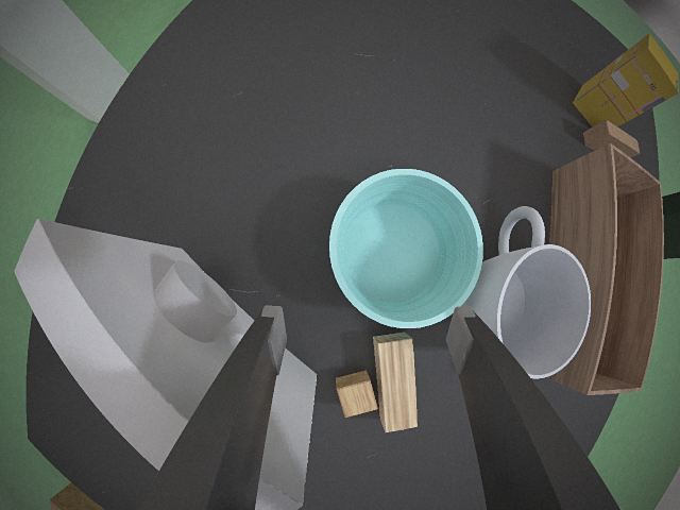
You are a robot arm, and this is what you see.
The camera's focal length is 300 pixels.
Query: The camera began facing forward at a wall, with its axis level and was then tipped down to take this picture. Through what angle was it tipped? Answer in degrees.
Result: 86°
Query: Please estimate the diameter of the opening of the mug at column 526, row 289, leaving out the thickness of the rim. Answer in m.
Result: 0.091 metres
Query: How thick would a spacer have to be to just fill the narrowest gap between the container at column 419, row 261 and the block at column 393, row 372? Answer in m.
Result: 0.018 metres
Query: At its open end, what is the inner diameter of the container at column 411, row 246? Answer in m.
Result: 0.101 metres
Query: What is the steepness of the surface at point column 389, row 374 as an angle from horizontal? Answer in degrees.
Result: 0°
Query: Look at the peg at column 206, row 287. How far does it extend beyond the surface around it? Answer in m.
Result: 0.021 metres
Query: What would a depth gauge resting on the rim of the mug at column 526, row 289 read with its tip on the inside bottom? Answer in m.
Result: 0.082 metres
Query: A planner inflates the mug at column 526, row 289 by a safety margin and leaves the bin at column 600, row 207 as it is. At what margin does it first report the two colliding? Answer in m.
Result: 0.016 metres
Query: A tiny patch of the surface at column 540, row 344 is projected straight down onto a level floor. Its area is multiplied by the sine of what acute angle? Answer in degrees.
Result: 4°
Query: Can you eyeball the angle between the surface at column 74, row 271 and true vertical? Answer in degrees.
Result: 0°
